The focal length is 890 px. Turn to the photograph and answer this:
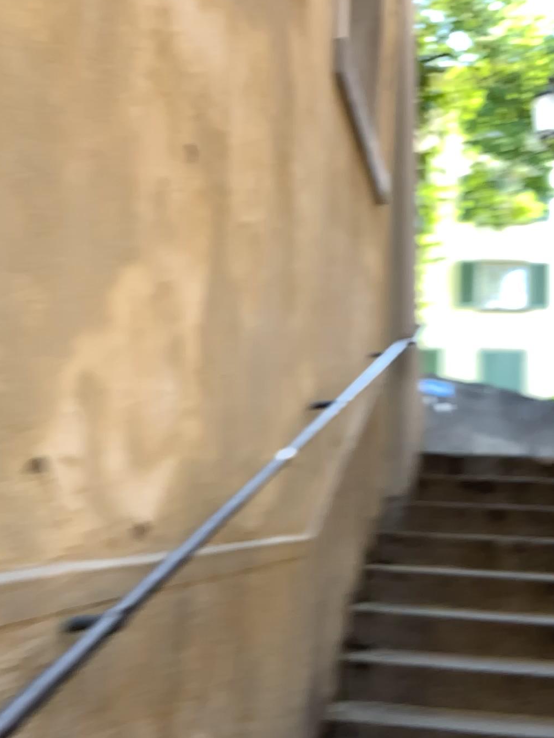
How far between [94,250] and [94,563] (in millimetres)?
495

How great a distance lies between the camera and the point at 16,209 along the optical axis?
120cm

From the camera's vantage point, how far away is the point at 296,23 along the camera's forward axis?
2.91m

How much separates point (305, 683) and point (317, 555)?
0.45m

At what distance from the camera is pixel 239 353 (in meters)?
2.22

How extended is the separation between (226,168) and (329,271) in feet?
4.90

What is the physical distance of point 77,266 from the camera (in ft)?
4.49

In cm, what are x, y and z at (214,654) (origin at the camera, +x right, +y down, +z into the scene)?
(-14, 64, 195)

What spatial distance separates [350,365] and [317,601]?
1274mm

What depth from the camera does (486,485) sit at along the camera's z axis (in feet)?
15.8

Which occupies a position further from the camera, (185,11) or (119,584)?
(185,11)

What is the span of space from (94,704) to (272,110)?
177 cm

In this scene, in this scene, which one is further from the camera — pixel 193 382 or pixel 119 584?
pixel 193 382

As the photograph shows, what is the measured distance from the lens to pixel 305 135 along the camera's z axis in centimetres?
304

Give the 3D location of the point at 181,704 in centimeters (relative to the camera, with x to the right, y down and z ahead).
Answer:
(-19, 67, 174)

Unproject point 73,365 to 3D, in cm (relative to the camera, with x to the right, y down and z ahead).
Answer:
(-31, 0, 135)

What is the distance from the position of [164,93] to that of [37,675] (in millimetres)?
1100

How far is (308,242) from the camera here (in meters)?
3.11

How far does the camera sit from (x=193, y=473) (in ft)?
6.11

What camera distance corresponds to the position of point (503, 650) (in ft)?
11.4
